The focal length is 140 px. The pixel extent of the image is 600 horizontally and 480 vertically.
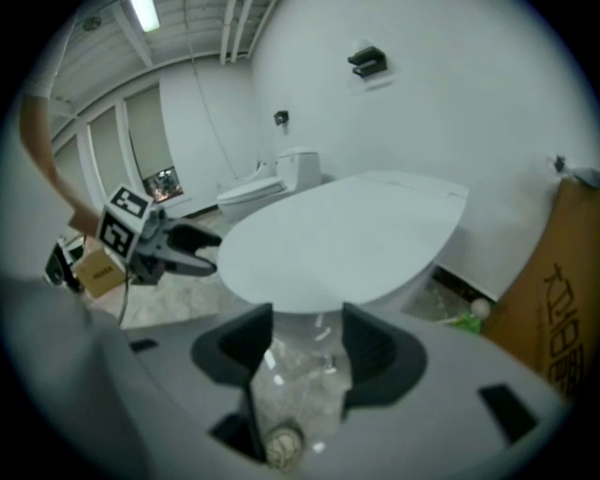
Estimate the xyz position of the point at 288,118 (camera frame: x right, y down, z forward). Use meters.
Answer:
(-0.169, -1.243, 1.244)

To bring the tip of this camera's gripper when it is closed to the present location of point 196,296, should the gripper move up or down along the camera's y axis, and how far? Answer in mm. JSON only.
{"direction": "down", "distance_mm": 318}

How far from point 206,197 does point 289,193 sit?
2.017 metres

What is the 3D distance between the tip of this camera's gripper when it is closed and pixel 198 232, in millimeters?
239

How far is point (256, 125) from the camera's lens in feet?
6.441

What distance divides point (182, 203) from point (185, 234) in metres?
2.570

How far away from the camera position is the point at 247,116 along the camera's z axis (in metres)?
1.840

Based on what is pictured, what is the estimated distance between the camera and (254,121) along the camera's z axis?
192.2 centimetres

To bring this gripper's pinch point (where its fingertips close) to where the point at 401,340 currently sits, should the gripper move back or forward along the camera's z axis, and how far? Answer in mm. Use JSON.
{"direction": "back", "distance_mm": 58}

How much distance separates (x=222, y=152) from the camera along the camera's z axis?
1928 mm

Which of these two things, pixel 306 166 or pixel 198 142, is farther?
pixel 198 142

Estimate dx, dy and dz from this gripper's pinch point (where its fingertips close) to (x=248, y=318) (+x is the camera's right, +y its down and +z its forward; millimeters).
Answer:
(-27, -2, -31)

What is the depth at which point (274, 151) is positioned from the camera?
6.263ft

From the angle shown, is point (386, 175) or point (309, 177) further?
point (309, 177)

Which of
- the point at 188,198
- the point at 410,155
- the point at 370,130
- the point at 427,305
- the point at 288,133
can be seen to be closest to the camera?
the point at 427,305

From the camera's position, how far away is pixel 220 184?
2120 mm

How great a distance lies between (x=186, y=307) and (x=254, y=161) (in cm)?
233.6

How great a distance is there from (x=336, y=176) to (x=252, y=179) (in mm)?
1158

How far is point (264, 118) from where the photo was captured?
1759 mm

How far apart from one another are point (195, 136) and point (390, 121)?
2.596 meters

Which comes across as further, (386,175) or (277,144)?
(277,144)

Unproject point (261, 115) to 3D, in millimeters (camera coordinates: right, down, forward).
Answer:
(-702, -1951, 1841)

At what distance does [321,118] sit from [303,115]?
0.895 feet

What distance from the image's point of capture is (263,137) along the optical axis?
2.071m

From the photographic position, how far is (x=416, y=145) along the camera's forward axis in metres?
0.460

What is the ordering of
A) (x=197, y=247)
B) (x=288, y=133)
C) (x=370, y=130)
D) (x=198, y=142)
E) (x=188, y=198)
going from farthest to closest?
(x=188, y=198) → (x=198, y=142) → (x=288, y=133) → (x=370, y=130) → (x=197, y=247)

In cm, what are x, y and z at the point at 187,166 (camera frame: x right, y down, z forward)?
(-185.2, -109.8, 173.9)
